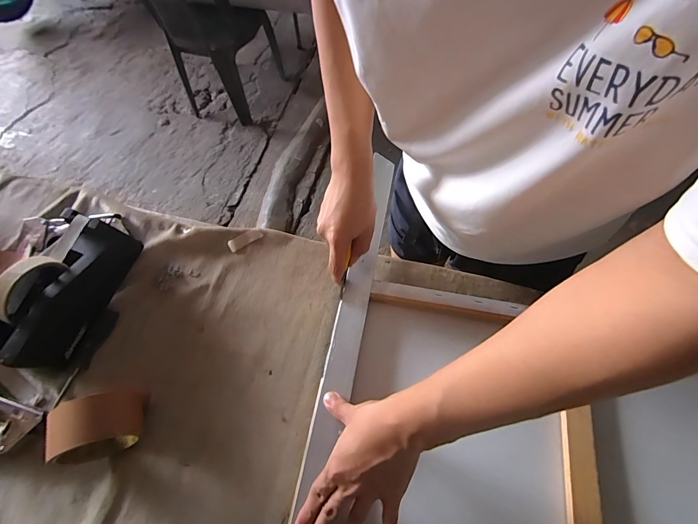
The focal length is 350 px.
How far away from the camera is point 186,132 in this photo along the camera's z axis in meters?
1.81

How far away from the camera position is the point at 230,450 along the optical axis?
422mm

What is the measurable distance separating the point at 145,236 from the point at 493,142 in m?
0.54

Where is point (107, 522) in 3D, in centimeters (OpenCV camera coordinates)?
(-27.0, 29.0, 39.5)

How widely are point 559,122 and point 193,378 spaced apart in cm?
48.7

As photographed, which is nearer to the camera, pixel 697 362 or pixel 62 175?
pixel 697 362

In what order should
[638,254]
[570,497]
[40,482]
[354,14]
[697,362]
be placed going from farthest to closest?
[40,482] → [570,497] → [354,14] → [638,254] → [697,362]

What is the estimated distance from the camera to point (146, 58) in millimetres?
2073

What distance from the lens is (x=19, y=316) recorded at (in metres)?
0.41

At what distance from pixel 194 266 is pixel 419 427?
1.357ft

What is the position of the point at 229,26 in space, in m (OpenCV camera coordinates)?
(-0.489, -0.966, 1.448)

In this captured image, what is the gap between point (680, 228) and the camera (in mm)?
176

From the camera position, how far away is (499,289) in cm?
51.1

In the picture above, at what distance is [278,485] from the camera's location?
40.6cm

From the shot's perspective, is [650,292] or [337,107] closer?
[650,292]

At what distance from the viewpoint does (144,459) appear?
430 mm

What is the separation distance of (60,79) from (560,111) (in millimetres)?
2755

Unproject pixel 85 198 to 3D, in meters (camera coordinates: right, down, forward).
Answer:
(-0.455, -0.110, 0.609)

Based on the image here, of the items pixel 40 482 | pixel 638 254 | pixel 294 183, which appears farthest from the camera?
pixel 294 183

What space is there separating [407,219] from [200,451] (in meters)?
0.46

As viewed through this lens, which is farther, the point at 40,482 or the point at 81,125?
the point at 81,125

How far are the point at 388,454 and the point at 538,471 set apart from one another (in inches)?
7.84

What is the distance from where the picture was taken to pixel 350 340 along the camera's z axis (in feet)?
1.51
